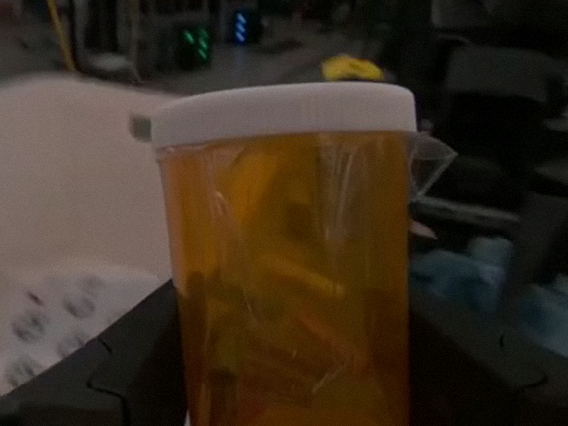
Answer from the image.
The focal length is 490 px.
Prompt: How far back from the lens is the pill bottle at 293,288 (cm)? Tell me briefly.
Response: Around 8 centimetres.

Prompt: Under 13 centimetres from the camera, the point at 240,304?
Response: yes

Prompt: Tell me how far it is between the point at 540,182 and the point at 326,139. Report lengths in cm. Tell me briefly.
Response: Close to 98 centimetres.

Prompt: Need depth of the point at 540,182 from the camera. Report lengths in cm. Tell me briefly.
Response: Around 94 centimetres.

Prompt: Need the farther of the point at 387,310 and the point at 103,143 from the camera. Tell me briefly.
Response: Looks like the point at 103,143.

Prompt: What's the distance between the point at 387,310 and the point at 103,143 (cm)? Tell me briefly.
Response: Roughly 51 centimetres in a straight line.

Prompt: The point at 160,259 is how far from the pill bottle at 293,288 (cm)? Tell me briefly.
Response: Roughly 51 centimetres.

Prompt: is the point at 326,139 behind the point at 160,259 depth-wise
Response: no

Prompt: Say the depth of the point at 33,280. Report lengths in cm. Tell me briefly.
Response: 54 centimetres or so.

